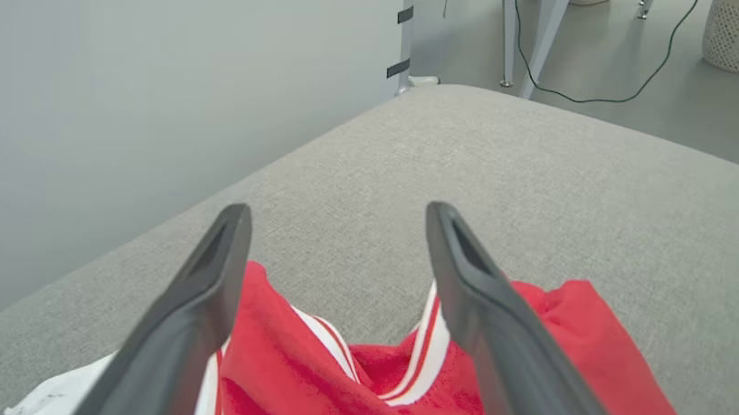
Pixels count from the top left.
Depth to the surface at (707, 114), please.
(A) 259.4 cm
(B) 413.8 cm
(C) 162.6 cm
C
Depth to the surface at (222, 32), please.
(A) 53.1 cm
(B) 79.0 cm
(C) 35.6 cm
A
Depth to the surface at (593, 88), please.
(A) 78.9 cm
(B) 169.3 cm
B
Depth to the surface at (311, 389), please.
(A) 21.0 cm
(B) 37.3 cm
A
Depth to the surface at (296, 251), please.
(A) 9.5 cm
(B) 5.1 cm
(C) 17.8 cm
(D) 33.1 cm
D
